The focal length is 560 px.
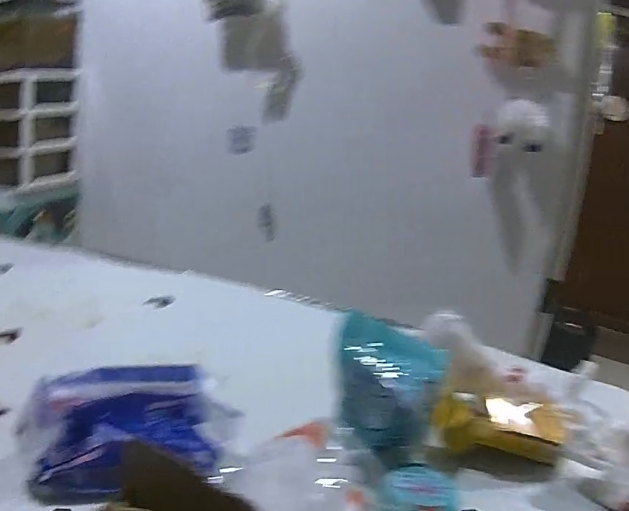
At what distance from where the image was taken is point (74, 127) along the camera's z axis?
4.376 feet

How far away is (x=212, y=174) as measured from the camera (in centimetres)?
124.1

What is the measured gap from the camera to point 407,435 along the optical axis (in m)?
0.339

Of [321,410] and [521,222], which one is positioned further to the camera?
[521,222]

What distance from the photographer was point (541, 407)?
380 mm

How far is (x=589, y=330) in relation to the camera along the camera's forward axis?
7.589ft

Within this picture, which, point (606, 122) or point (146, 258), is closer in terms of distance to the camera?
point (146, 258)

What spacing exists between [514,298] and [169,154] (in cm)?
82.2

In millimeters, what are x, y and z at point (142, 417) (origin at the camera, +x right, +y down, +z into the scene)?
(-109, 100, 328)

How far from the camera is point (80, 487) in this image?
0.286 m

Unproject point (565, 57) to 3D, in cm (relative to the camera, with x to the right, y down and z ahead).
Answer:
(46.2, -38.9, 92.1)

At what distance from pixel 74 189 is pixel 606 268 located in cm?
266.8

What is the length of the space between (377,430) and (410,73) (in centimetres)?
85.9

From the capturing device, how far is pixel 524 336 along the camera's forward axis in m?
1.063

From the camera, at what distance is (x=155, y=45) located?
3.994 feet

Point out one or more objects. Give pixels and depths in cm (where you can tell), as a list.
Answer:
- teal round lid [420, 500]: 29.7 cm
- blue plastic wrapper [124, 422]: 31.8 cm
- teal pouch [380, 378]: 33.4 cm
- crumpled plastic bag [625, 459]: 32.8 cm
- yellow box [498, 426]: 35.7 cm
- clear plastic bag [312, 497]

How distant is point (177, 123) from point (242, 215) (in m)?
0.269

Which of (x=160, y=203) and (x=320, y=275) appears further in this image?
(x=160, y=203)
